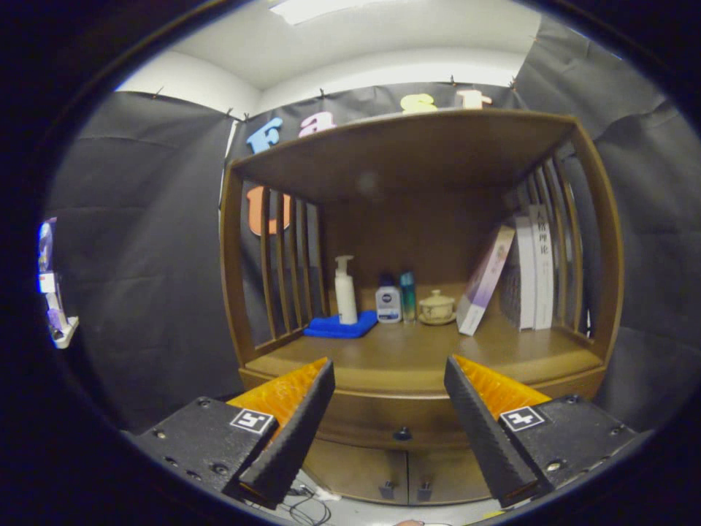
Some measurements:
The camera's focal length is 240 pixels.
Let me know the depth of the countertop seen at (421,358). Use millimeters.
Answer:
The depth is 330 millimeters.
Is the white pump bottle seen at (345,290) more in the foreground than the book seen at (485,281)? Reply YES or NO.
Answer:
NO
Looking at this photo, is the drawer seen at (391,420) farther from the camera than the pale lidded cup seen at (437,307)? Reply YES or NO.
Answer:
NO
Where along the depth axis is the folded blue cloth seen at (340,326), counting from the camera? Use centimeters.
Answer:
48.9 centimeters, roughly.
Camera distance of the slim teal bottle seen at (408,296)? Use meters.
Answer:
0.548 meters from the camera.
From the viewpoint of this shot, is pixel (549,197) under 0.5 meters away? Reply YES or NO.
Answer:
YES
